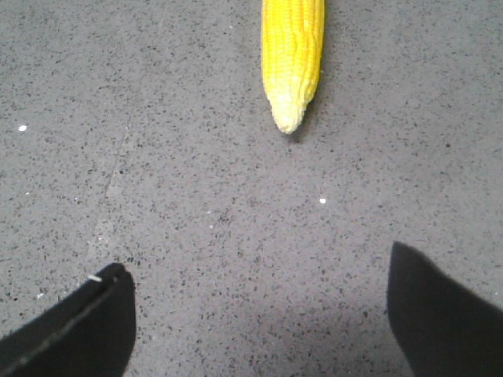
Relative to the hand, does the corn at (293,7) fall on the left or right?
right

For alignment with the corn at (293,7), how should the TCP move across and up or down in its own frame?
0.023 m right; 0.080 m up

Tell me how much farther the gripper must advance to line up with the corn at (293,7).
0.237 m

